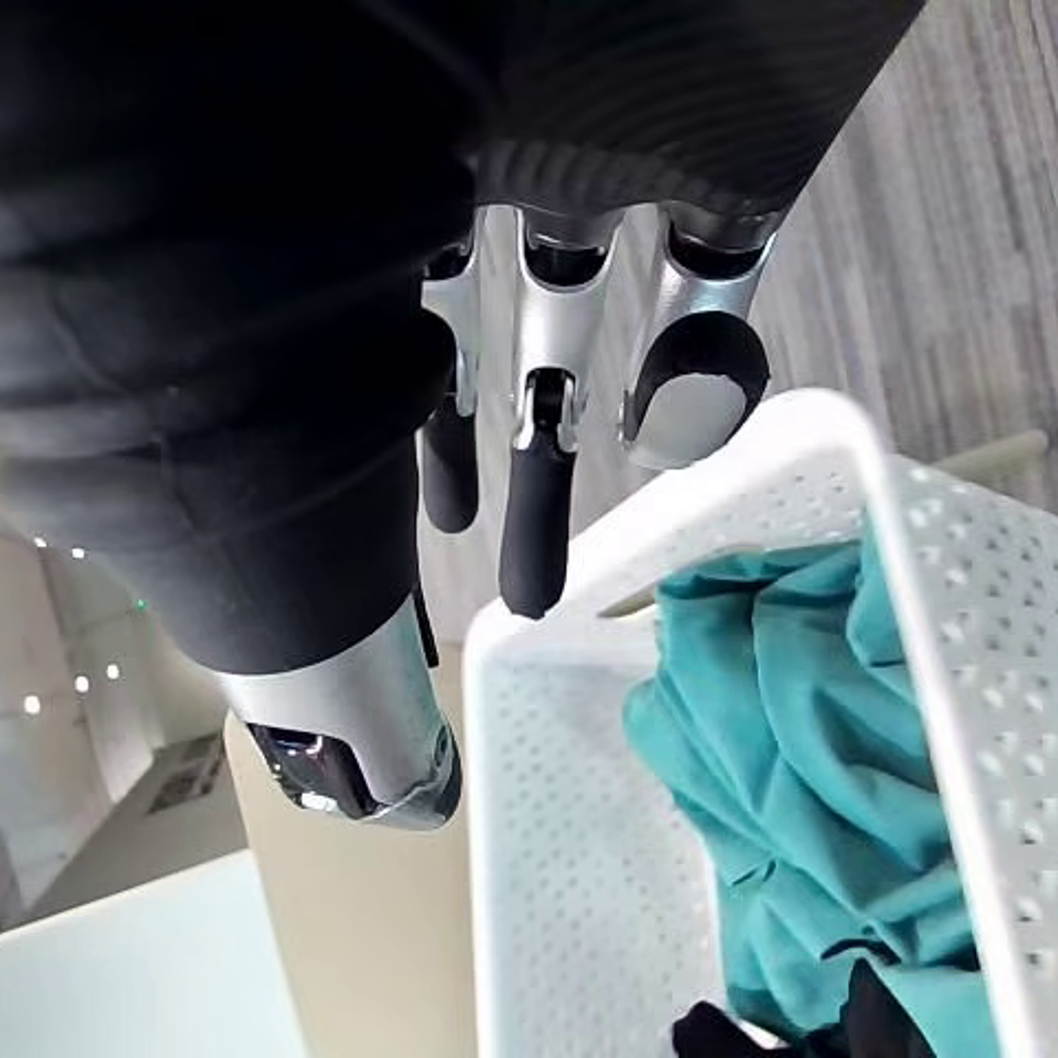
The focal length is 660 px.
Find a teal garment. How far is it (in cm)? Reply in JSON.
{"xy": [774, 717], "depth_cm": 21.4}
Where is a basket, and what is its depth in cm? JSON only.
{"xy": [1039, 666], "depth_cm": 15.1}
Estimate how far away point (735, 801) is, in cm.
23.7
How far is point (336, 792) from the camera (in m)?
0.077
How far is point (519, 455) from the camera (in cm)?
13.8
